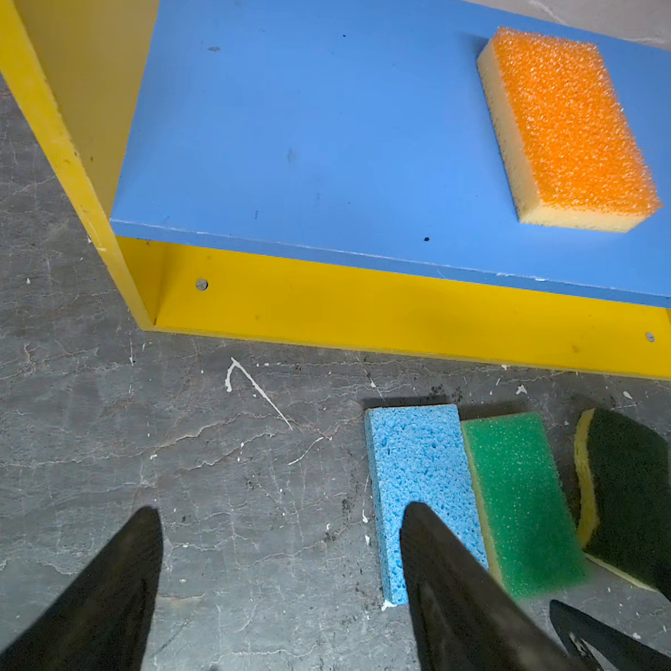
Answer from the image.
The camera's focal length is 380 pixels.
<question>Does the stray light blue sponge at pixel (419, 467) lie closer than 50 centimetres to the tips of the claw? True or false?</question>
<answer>True</answer>
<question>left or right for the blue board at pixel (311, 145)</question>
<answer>Right</answer>
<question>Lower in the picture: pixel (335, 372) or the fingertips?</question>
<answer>The fingertips</answer>
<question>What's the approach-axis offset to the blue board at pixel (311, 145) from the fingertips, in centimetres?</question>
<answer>About 15.1 centimetres</answer>
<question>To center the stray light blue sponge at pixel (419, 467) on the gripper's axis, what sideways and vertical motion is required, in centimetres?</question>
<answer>10.5 centimetres to the right and 13.1 centimetres down</answer>
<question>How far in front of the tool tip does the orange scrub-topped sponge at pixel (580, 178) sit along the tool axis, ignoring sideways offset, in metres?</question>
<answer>About 0.140 metres</answer>
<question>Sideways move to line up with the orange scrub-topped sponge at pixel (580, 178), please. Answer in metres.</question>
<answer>0.156 metres to the right</answer>
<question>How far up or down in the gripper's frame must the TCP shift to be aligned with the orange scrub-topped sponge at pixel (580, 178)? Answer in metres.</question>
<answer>0.061 metres up</answer>
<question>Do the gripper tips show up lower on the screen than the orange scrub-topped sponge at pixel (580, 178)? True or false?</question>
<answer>True</answer>
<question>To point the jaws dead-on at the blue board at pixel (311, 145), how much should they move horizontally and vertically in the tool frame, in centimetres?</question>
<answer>1.7 centimetres to the right and 7.5 centimetres up</answer>
